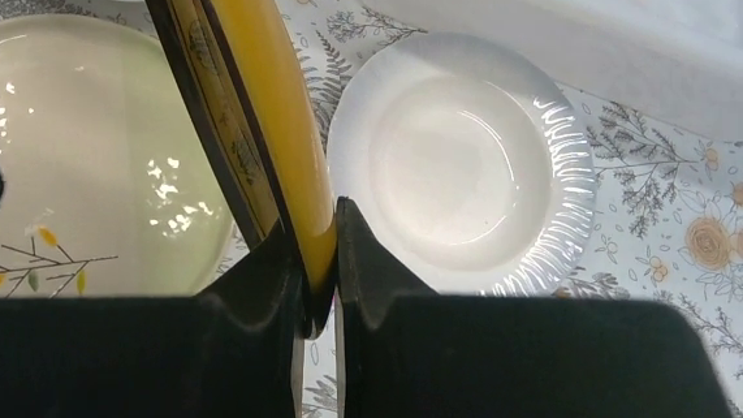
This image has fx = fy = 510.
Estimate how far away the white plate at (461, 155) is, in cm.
31.9
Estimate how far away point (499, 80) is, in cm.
34.4
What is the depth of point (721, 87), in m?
0.288
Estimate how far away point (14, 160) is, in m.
0.294
